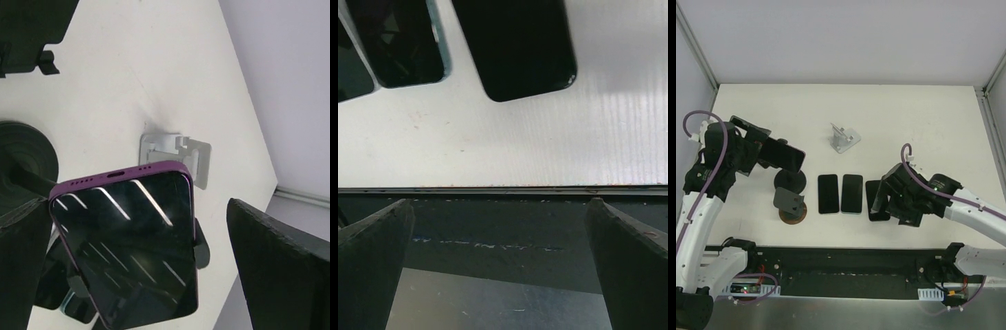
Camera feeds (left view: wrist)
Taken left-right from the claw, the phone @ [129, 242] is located 0.4 centimetres to the left.
